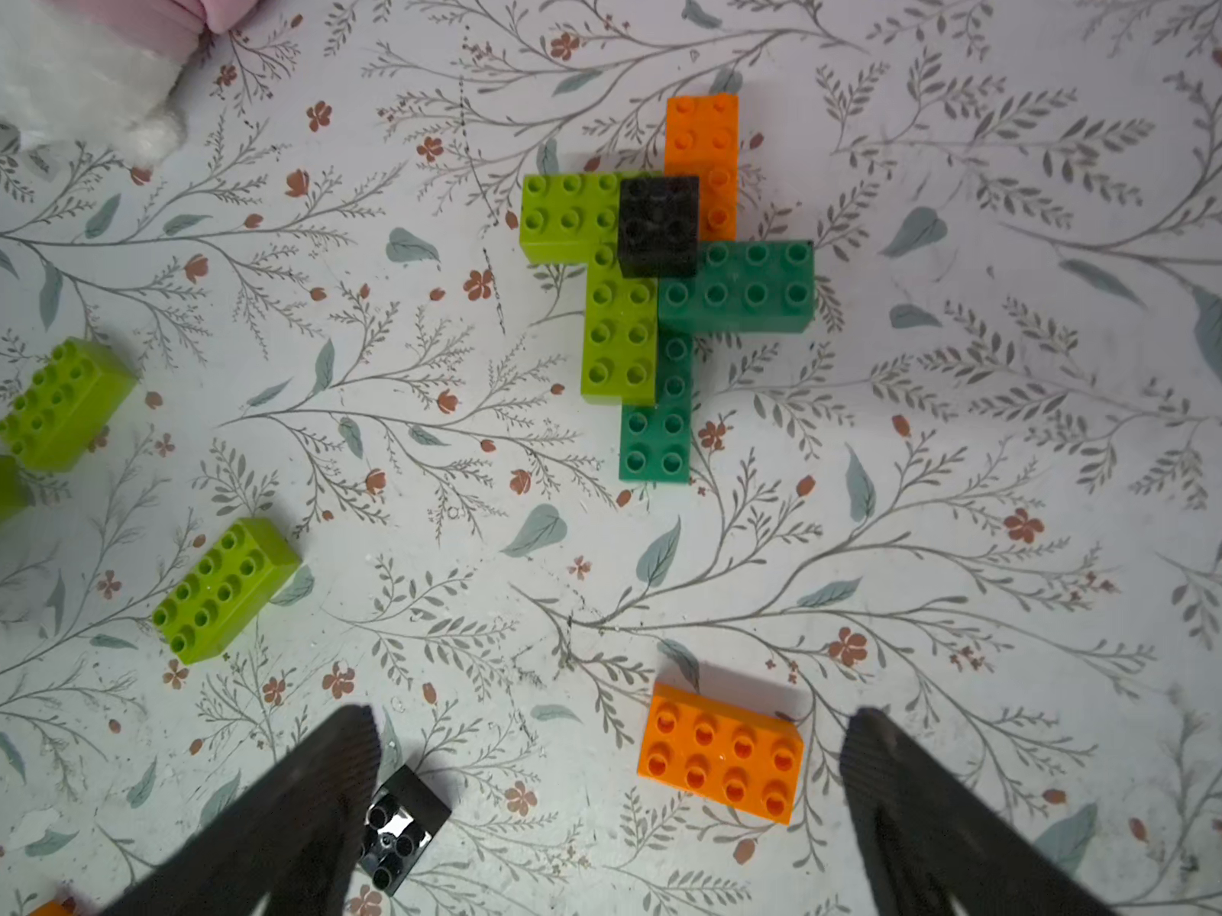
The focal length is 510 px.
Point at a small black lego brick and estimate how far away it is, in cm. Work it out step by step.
Location: (659, 201)
Endpoints: (618, 227), (697, 227)
Span in the image = 697 - 618 = 79 px
Real span ≈ 3.1 cm
Depth = focal length × real span / span in the image = 510 × 3.1 / 79 = 20.0 cm
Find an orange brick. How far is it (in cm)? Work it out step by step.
Location: (720, 752)
Endpoints: (645, 731), (798, 776)
Span in the image = √((798 - 645)² + (776 - 731)²) = 159 px
Real span ≈ 6.5 cm
Depth = focal length × real span / span in the image = 510 × 6.5 / 159 = 20.8 cm
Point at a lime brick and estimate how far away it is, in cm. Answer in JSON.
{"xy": [237, 577], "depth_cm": 25.5}
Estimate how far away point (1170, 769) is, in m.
0.214
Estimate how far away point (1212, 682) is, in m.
0.217
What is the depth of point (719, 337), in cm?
25.7
